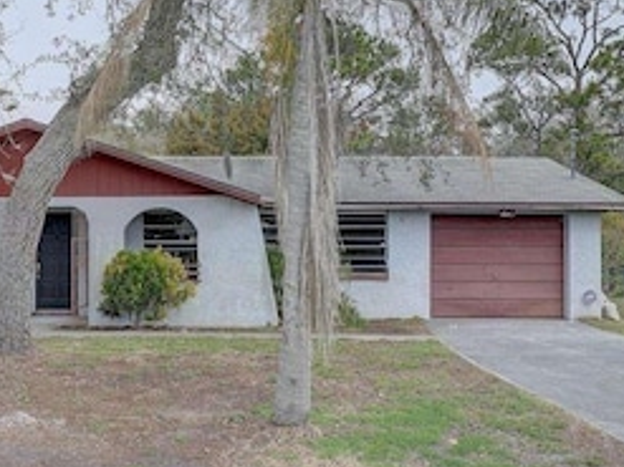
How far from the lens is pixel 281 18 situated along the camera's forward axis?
19.7ft

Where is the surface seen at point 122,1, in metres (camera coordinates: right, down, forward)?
(-2.39, -2.91, 9.31)

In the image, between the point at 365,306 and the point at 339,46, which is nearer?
the point at 339,46

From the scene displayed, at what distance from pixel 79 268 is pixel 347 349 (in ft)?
19.6

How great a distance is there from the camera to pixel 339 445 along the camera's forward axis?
5840 mm

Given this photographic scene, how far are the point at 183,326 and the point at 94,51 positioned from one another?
5.72m

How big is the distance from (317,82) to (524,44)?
1.84m

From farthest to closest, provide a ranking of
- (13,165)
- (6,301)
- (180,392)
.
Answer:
(13,165) → (6,301) → (180,392)

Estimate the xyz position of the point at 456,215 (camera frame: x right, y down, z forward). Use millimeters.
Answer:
(2763, -353, 15881)

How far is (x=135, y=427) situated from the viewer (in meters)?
6.11

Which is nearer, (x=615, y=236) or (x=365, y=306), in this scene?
(x=365, y=306)

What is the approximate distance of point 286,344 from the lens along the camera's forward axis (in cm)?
638

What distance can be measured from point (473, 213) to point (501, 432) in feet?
31.1

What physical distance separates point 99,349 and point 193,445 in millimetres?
4989

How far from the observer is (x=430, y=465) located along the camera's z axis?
18.2 feet

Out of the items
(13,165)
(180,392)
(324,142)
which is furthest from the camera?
(13,165)

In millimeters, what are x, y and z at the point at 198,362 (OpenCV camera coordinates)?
(-1450, 1606, 9410)

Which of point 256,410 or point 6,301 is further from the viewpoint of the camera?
point 6,301

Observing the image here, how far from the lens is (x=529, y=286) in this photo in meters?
16.1

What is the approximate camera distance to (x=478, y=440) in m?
6.29

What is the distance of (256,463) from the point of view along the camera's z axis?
533cm

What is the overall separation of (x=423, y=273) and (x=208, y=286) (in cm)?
440

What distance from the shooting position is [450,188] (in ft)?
52.2
